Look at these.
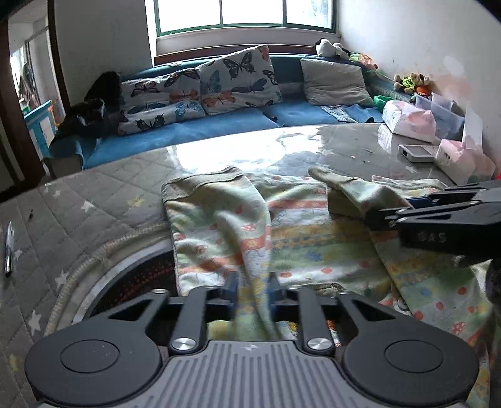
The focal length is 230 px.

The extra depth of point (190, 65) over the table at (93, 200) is 1112 mm.
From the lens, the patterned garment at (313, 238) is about 209 mm away.
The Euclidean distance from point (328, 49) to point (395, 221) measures 2116 mm.
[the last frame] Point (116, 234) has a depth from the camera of 223 mm.
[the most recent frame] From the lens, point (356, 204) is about 195 mm away.
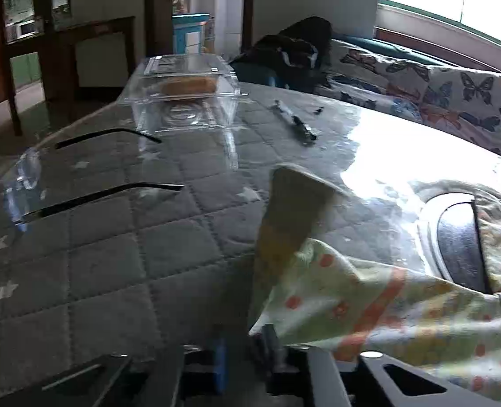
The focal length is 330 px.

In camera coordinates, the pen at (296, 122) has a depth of 426 mm.
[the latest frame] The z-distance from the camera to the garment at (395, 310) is 183 mm.
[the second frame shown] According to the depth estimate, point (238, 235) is 239 mm from the camera.
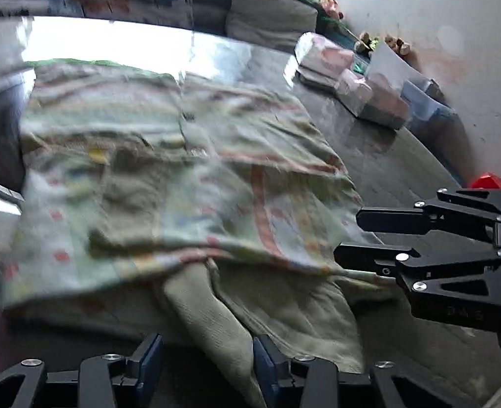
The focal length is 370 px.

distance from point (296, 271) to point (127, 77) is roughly 301 mm
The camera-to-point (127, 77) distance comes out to 390 mm.
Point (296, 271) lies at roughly 231 mm from the camera.
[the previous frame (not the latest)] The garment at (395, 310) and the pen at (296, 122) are 299 mm apart.
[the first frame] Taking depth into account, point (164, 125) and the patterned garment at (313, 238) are 1385 mm apart.
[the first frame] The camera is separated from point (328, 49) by 1547 mm.
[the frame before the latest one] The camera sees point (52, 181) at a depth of 293 mm.
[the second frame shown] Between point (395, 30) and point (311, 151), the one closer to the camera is point (311, 151).
